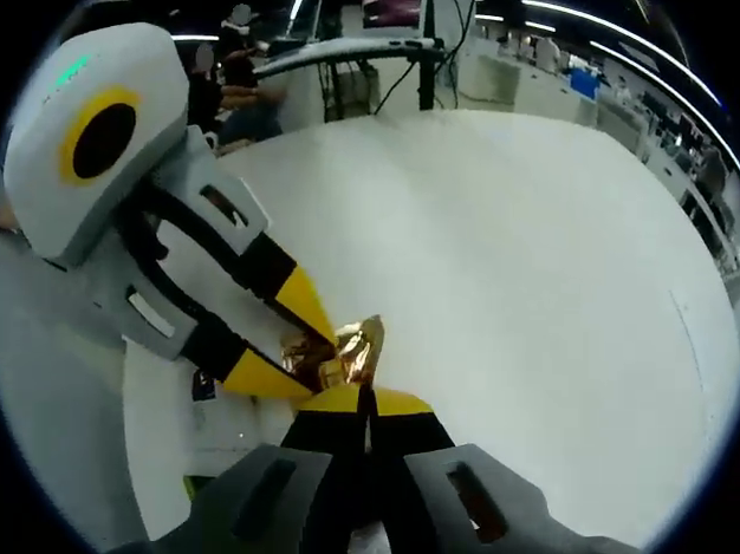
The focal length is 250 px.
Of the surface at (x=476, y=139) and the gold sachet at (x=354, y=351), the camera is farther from the surface at (x=476, y=139).
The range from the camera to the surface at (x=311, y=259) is 18 centimeters.
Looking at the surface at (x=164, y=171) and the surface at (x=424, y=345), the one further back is the surface at (x=424, y=345).
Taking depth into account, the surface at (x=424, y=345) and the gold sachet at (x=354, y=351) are 4 centimeters apart.
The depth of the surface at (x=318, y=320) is 12 centimeters.
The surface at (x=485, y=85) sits 210 centimeters from the camera.
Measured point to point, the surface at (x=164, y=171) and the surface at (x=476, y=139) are 35 centimeters apart.
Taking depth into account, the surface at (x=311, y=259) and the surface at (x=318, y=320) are 7 centimeters apart.
